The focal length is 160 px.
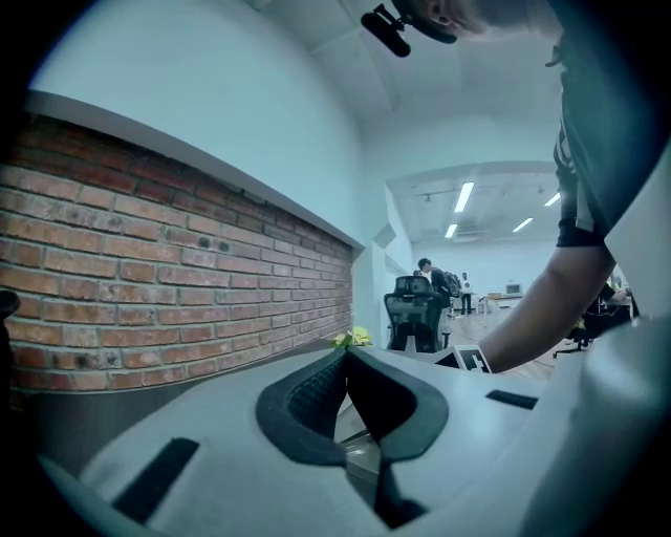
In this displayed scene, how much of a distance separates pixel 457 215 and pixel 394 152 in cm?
337.9

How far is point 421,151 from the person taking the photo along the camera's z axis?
4.234 feet

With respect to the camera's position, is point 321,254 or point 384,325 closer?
point 321,254

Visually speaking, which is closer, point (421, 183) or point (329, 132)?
point (329, 132)

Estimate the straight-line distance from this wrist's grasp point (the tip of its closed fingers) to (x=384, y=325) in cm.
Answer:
157.8

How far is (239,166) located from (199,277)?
0.382 metres

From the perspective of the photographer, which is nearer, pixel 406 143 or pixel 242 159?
pixel 242 159

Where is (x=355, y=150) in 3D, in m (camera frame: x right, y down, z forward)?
(0.167, -1.207, 1.394)

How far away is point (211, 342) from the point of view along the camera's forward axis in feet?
1.363

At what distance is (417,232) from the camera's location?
4365 millimetres

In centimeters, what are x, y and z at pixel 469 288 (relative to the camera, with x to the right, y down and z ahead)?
(394.1, 62.3, 401.4)

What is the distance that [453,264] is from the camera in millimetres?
4311

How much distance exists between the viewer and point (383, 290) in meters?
1.545

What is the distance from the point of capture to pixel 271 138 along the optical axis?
517 mm

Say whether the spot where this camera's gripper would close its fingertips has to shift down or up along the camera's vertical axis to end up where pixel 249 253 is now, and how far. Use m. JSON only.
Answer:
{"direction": "up", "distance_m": 0.114}

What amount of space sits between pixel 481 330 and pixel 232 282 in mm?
4374

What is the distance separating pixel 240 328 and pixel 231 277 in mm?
196

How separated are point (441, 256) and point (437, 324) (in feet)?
13.591

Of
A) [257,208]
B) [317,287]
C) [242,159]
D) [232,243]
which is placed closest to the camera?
[242,159]

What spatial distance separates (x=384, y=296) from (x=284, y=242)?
1.053 m

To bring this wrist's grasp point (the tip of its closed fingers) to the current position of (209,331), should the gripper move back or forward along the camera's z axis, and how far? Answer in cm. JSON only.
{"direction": "forward", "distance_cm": 30.6}

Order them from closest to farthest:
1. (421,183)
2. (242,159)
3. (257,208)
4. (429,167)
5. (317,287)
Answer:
(242,159)
(257,208)
(317,287)
(429,167)
(421,183)

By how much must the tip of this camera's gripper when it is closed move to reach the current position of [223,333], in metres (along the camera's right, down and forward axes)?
(-0.413, 0.173, 0.351)

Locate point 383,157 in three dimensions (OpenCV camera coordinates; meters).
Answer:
(0.469, -1.191, 1.468)

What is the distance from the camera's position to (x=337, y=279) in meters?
1.167

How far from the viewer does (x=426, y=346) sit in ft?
4.185

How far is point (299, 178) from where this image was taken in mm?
672
